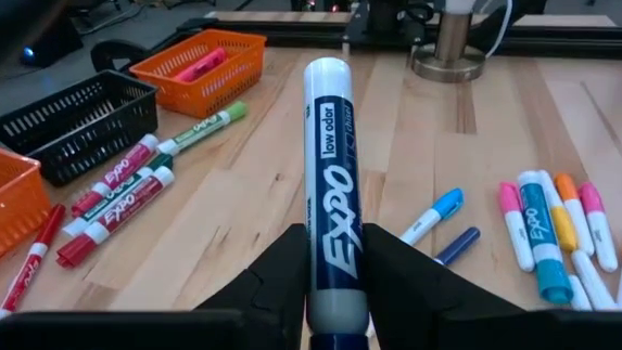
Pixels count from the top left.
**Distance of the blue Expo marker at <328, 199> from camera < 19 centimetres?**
Yes

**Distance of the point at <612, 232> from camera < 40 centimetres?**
Yes

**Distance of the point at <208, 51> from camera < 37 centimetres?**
No

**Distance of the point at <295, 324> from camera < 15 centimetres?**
Yes

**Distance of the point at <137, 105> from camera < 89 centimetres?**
Yes

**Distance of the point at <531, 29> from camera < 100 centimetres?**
Yes

